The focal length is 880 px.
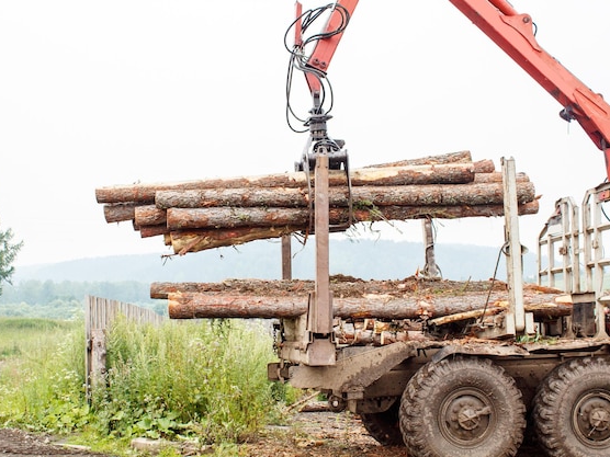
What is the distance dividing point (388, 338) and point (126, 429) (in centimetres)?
356

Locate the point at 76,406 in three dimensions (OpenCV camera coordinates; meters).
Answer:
(-3.01, 2.33, 11.50)

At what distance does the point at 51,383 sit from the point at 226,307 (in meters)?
4.22

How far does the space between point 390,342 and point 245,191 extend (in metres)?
2.35

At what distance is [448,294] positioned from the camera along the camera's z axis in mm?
9700

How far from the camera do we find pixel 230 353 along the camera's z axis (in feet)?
36.2

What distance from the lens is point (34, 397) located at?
11.9 m

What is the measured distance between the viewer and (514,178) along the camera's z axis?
8.93 meters

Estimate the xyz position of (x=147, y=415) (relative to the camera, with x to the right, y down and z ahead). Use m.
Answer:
(-1.88, 2.24, 10.47)

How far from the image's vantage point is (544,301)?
31.2 feet

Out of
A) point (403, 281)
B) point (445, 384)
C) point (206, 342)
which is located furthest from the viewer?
point (206, 342)

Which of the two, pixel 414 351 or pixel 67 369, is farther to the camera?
pixel 67 369

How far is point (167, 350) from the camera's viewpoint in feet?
38.0

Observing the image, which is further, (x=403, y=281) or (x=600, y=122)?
(x=600, y=122)

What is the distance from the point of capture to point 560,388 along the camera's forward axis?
28.6 ft

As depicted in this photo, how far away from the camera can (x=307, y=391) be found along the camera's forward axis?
14400 mm

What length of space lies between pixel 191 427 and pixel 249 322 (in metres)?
4.70

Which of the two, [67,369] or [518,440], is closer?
[518,440]

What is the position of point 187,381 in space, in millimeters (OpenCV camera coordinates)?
(-1429, 1861, 10624)

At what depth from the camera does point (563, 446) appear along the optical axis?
8618mm

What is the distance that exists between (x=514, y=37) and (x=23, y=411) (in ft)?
28.5

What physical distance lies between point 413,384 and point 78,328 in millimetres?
6447

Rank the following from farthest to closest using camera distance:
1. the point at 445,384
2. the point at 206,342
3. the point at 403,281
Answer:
the point at 206,342 > the point at 403,281 > the point at 445,384
